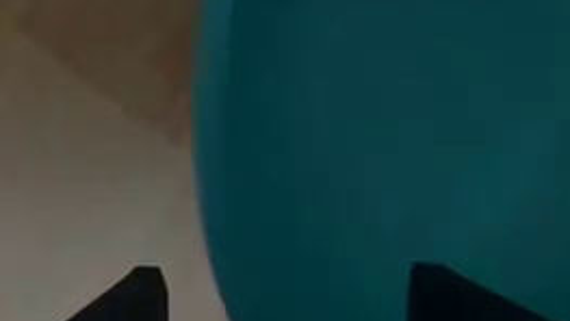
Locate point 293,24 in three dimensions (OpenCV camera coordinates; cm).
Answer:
(0.1, -2.5, 13.2)

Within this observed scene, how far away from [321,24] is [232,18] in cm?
5.5

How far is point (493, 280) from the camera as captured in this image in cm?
15.3

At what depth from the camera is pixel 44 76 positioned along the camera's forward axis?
147 millimetres

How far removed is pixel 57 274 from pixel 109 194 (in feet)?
0.074

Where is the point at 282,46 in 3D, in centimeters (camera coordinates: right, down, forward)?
(-0.1, -2.1, 13.1)

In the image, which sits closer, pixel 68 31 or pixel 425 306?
pixel 425 306

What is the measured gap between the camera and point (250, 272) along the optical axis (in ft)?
0.331

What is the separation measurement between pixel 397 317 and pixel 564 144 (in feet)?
0.188

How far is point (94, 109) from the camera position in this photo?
0.499 ft

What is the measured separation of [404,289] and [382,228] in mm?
13

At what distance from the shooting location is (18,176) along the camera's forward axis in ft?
0.492

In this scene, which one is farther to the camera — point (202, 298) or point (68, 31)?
point (202, 298)

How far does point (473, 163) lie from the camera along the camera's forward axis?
0.511ft

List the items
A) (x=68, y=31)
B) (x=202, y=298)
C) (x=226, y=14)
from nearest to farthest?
1. (x=226, y=14)
2. (x=68, y=31)
3. (x=202, y=298)

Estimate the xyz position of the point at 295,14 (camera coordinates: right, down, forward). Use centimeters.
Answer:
(0.2, -2.7, 13.2)

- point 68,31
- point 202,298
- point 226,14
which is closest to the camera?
point 226,14

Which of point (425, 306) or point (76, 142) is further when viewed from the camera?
point (76, 142)

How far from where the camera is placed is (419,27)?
14.6 cm

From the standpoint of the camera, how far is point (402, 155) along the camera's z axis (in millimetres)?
150

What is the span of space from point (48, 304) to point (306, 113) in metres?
0.076

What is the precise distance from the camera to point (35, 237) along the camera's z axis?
154 mm

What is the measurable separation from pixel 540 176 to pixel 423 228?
0.031m
